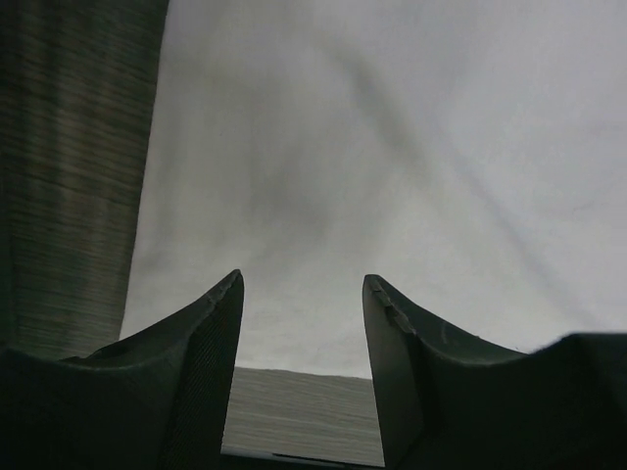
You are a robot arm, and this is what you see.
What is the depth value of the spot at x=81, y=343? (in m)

The spot at x=81, y=343 sits about 0.177 meters away.

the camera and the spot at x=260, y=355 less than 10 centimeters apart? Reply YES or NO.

NO

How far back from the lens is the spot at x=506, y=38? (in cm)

Estimated at 15.3 centimeters.

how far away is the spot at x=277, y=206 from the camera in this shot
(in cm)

16.6 centimeters from the camera.

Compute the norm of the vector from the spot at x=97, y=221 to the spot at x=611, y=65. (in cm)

Looks like 22.8 centimeters.

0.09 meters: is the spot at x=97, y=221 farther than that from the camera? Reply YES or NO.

YES

